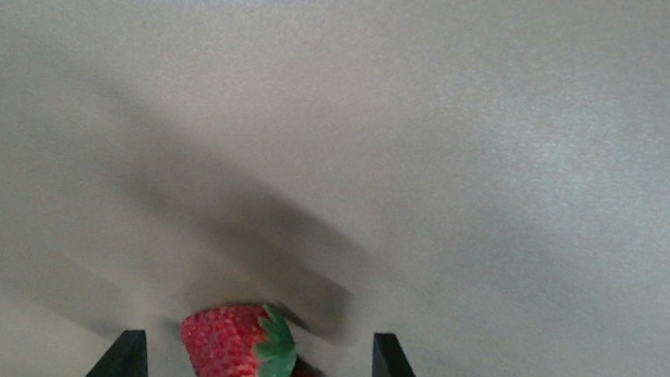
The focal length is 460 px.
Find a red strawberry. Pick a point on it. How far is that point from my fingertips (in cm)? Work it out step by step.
Where the fingertips would meet: pixel (263, 349), depth ≈ 16.4 cm
Red strawberry: pixel (238, 345), depth ≈ 13.9 cm
Ahead = object depth - fingertip depth = 13.9 - 16.4 = -2.5 cm
Right of the fingertips ≈ -0.6 cm
Down from the fingertips ≈ -1.0 cm
Distance = √(ahead² + right² + down²) = √((-2.5)² + (-0.6)² + (-1.0)²) = 2.8 cm
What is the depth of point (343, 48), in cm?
13.5
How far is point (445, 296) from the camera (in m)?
0.159
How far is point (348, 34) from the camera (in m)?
0.134
